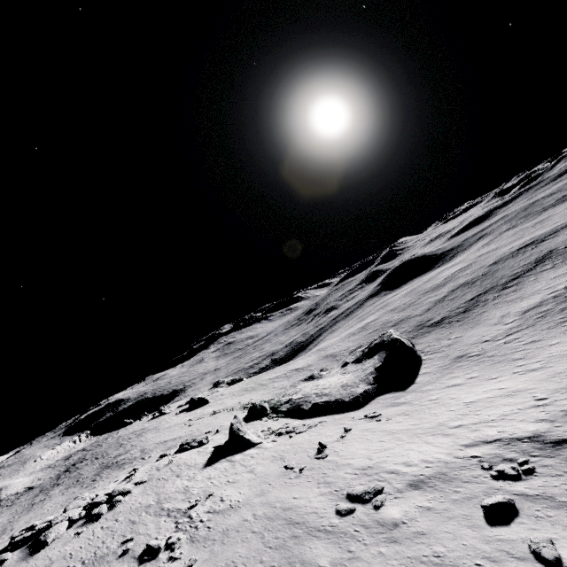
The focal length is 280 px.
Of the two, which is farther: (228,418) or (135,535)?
(228,418)

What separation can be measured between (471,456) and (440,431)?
419 cm

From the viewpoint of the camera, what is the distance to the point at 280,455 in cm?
2391

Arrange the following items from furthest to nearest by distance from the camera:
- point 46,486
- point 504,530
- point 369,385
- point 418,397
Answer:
1. point 46,486
2. point 369,385
3. point 418,397
4. point 504,530

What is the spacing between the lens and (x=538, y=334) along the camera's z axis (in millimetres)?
32250

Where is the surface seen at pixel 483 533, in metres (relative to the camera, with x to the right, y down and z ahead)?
(7.97, 9.98, 11.30)

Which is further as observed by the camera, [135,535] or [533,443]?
[135,535]

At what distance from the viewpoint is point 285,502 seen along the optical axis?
17.0 metres

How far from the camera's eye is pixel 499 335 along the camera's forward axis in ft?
125

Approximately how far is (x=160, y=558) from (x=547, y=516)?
718 inches

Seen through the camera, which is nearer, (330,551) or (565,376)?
(330,551)

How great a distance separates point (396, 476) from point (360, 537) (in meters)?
4.92

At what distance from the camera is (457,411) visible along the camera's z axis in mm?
22844

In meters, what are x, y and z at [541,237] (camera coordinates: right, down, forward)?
(61.72, -10.90, 67.75)

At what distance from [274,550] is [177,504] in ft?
31.8

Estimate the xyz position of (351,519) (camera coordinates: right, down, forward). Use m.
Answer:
(3.38, 11.76, 14.12)

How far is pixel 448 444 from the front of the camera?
18562 mm

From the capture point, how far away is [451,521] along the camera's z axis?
40.5 feet

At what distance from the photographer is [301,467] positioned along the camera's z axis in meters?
20.4

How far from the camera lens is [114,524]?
61.9ft

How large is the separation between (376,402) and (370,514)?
2083 cm

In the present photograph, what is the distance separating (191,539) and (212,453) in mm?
11842

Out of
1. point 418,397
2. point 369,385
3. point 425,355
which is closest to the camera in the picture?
point 418,397
